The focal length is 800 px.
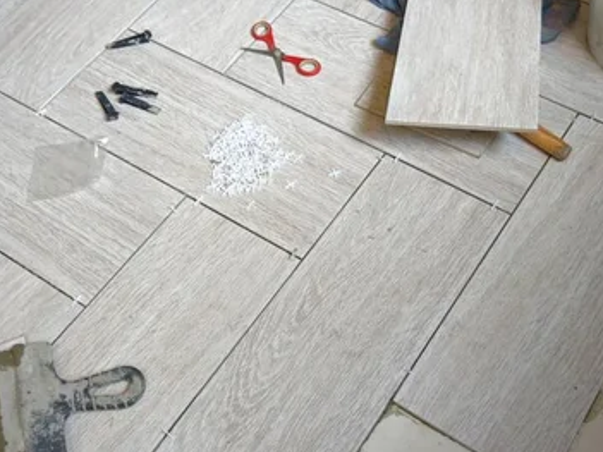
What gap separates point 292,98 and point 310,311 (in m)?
0.41

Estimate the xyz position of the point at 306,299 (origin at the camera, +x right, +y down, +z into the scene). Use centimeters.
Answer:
(1, 11, 120)

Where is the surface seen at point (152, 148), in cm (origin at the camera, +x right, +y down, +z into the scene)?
(-25, -13, 138)

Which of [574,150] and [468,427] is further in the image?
[574,150]

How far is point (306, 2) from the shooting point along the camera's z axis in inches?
59.6

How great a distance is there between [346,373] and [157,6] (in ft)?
2.76

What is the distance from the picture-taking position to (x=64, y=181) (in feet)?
4.52

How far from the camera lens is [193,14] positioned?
60.6 inches

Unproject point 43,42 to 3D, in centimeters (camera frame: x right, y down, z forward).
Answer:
(-49, -35, 156)

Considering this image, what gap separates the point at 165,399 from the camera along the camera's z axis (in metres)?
1.16

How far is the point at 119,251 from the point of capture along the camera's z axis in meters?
1.29

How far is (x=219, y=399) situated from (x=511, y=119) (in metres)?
0.61

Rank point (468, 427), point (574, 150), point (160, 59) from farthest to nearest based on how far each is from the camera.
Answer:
point (160, 59) > point (574, 150) > point (468, 427)

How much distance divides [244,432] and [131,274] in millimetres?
318

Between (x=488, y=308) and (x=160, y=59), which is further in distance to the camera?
(x=160, y=59)

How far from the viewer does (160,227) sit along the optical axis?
51.3 inches

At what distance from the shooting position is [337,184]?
1.29m

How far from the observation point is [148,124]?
1.41m

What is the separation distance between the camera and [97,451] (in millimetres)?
1132

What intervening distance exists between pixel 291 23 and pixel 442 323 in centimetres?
66

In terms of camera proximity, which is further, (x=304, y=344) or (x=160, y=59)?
(x=160, y=59)

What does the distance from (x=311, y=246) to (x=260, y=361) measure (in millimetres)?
197

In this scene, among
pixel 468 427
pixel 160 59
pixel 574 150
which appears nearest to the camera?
pixel 468 427
